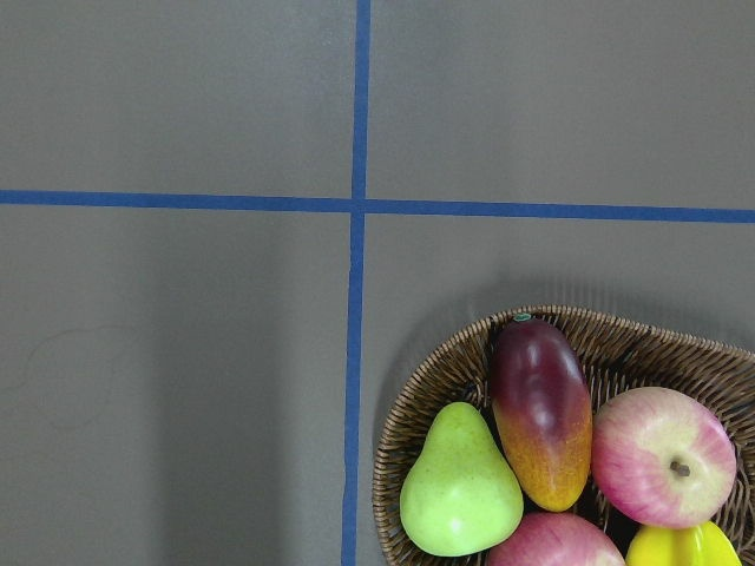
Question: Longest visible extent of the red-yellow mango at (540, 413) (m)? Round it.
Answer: About 0.12 m.

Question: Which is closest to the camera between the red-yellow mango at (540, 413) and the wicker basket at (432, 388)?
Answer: The red-yellow mango.

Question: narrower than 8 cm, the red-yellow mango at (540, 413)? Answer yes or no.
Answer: Yes.

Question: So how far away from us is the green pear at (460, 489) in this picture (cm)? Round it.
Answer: About 32 cm.

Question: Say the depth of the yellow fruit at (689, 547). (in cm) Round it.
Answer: About 32 cm.

